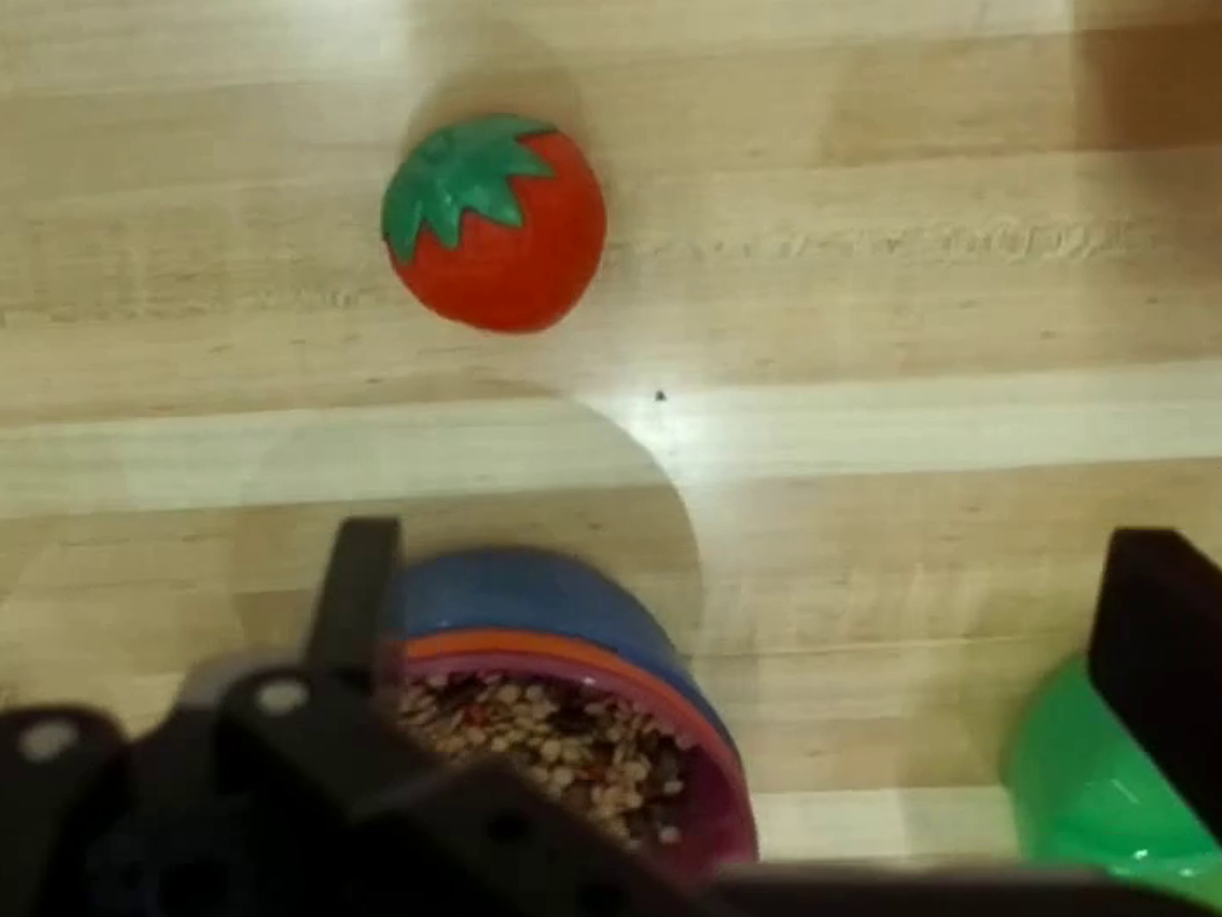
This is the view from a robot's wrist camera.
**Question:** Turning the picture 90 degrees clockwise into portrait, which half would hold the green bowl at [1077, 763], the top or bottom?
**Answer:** Bottom

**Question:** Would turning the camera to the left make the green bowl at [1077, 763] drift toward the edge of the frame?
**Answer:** Yes

